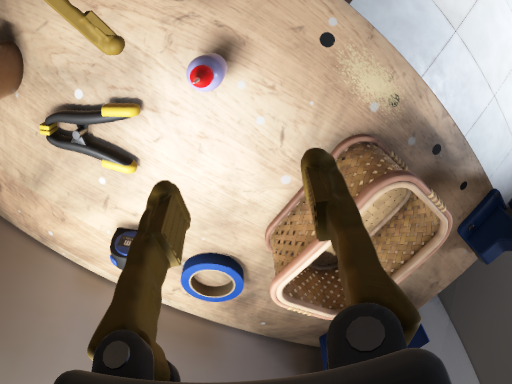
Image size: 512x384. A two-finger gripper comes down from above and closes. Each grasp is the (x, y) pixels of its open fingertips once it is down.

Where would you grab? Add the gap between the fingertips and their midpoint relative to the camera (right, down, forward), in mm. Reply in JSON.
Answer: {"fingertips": [[188, 62], [213, 91]], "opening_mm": 34, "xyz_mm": [-47, -98, 208]}

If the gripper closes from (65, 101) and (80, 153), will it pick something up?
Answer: Yes

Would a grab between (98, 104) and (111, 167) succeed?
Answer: Yes

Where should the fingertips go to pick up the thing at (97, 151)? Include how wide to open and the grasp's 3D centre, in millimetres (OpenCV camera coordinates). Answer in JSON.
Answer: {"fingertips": [[88, 100], [99, 162]], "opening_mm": 89, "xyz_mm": [-218, -80, 302]}

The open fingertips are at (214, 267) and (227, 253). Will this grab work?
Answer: Yes

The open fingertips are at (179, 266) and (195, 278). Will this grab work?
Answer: No

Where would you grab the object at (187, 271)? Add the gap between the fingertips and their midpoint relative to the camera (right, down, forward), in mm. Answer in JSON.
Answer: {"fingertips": [[176, 271], [199, 274]], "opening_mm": 42, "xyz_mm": [-123, 145, 450]}

